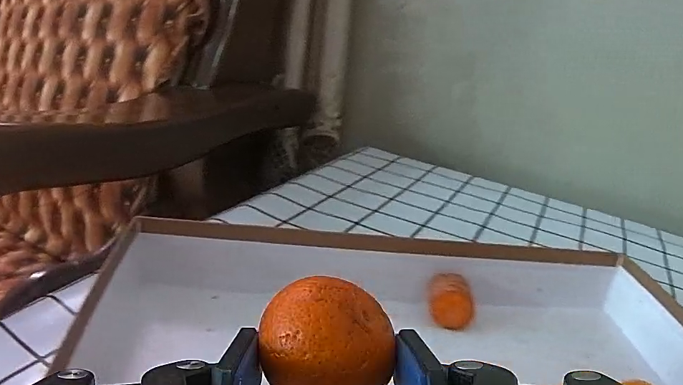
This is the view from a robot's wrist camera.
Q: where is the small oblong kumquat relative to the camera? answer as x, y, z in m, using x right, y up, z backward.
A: [0.074, -0.052, -0.309]
